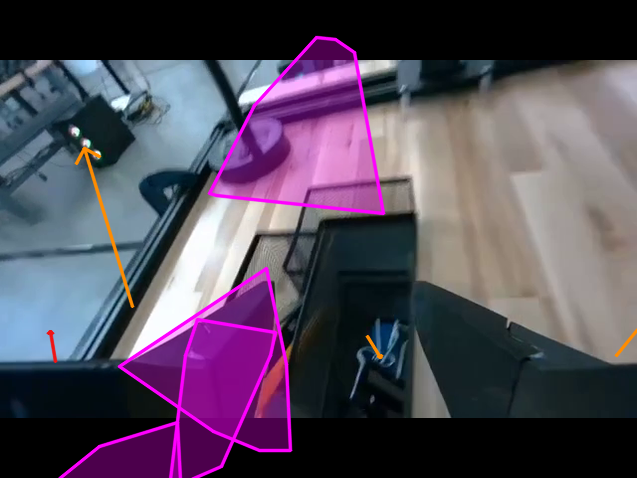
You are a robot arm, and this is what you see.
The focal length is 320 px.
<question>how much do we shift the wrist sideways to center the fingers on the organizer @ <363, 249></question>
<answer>Right by 3.2 centimeters</answer>
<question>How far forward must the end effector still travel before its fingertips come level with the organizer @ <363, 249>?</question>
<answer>20.7 centimeters</answer>
